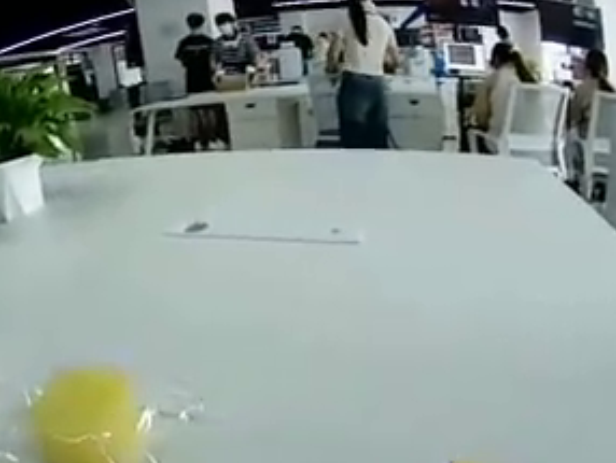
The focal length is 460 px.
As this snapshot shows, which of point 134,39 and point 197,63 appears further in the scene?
point 134,39

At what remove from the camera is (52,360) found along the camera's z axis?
14.23 inches

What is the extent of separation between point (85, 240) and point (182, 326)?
0.35m

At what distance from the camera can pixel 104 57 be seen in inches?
201.60

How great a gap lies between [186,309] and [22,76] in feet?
2.17

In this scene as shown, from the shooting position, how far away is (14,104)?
2.368ft

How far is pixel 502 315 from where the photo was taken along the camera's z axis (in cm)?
43.6

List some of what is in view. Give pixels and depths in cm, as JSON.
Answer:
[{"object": "rounder yellow silicone block", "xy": [89, 425], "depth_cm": 23.9}]

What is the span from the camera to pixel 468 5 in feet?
9.13

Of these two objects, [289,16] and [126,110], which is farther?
[289,16]

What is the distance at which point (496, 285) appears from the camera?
1.639 ft

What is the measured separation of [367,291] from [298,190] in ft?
1.36

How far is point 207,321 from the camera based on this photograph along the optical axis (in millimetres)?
433

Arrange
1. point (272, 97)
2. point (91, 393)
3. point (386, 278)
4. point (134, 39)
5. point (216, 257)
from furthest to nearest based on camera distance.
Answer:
point (134, 39) > point (272, 97) > point (216, 257) > point (386, 278) > point (91, 393)

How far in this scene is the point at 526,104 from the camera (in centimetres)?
213.9

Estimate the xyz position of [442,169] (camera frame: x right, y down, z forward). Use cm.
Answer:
(31.8, -14.6, 102.3)

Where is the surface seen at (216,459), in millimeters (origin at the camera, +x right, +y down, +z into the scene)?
(-53, 149, 266)

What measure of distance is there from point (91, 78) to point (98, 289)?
5.63 metres
